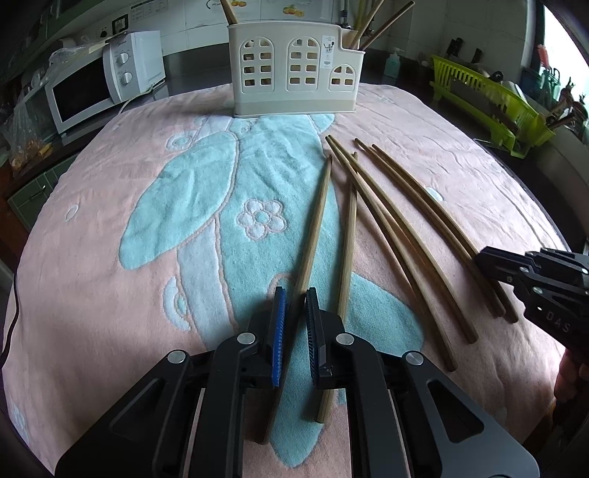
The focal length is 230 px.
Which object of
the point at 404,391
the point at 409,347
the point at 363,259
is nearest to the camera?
the point at 404,391

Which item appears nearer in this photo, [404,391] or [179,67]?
[404,391]

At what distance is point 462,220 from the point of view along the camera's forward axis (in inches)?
7.07

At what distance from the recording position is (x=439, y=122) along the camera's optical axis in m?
0.360

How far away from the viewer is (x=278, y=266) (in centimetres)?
14.4

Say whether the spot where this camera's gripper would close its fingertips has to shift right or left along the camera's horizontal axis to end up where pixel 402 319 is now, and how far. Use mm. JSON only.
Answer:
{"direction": "right", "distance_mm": 65}

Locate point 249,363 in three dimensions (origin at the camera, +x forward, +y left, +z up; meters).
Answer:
(0.070, 0.017, -0.045)

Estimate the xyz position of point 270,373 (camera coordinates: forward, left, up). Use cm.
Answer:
(6.6, 0.9, -4.6)

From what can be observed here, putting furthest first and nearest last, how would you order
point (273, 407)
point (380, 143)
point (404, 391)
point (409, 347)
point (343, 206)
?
point (380, 143), point (343, 206), point (409, 347), point (273, 407), point (404, 391)

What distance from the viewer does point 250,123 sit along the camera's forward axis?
274 millimetres

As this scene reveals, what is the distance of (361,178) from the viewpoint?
0.649 feet

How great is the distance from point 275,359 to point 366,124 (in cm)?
31.8

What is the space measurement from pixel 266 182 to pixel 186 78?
0.814 metres

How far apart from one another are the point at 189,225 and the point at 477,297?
230 mm

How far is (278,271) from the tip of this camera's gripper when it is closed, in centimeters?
2.1

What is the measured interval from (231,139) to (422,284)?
245 mm

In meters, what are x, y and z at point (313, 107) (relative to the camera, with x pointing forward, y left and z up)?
(0.297, -0.024, 0.194)

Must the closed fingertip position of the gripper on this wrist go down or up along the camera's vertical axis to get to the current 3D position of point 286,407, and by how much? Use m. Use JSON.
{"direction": "down", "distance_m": 0.051}

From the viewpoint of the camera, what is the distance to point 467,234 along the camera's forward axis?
0.168 metres

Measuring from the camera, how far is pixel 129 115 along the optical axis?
0.353 metres

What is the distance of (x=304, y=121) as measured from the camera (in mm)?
282

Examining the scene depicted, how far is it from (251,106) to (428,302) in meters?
0.315

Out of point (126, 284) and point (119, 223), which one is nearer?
point (126, 284)

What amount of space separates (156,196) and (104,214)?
0.063 meters

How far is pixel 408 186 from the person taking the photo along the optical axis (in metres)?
0.197

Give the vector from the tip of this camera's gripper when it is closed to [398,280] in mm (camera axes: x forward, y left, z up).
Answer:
(9, -68, 6)
